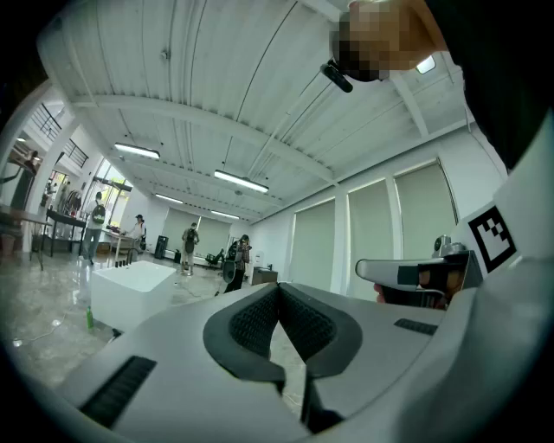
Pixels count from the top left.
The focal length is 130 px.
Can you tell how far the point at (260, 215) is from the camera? 5.63 metres
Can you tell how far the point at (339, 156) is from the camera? 2.00 metres
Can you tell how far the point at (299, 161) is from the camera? 2.06 metres
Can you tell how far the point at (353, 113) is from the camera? 1.23 metres
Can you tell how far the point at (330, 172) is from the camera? 2.37 metres
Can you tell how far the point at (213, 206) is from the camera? 4.95 metres
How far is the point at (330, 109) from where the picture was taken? 1.26 metres
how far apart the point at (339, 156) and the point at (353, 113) 0.81 metres
